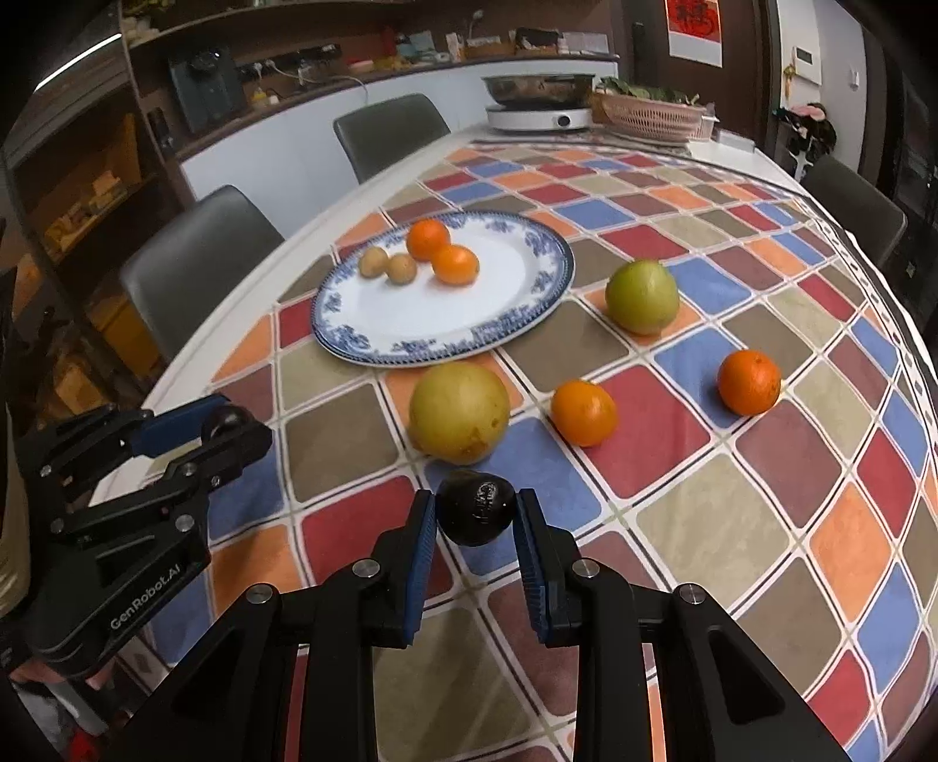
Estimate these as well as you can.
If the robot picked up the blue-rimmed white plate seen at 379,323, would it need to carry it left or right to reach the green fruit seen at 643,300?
Right
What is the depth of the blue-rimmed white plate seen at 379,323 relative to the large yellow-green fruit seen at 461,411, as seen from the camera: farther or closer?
Farther
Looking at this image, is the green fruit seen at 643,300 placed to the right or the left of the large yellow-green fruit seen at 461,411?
Right
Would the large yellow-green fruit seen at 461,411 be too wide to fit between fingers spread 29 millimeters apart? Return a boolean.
True
